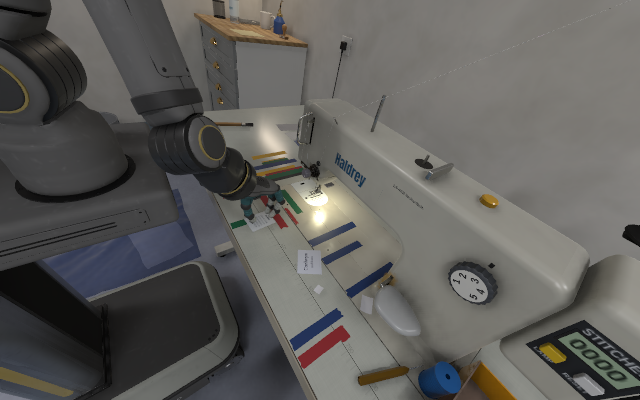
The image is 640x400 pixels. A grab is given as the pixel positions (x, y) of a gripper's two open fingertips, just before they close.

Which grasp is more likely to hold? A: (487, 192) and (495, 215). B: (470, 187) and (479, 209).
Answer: A

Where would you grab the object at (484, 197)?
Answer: [[470, 191], [506, 213]]

